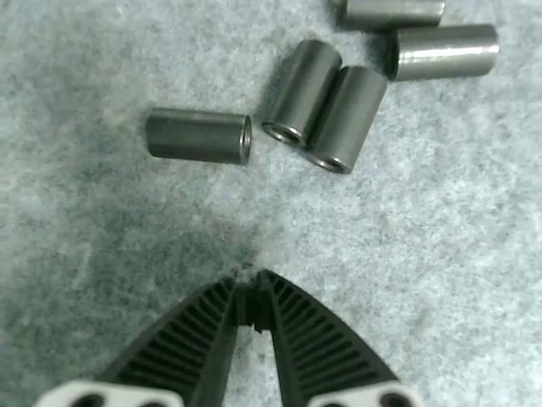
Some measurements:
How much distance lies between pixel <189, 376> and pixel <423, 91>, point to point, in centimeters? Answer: About 13 centimeters.
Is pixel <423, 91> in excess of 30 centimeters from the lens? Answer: No.
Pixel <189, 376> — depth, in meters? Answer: About 0.08 meters.
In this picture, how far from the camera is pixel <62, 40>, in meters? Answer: About 0.15 meters.
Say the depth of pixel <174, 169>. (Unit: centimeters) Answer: About 14 centimeters.
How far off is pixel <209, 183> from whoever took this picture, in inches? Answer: About 5 inches.
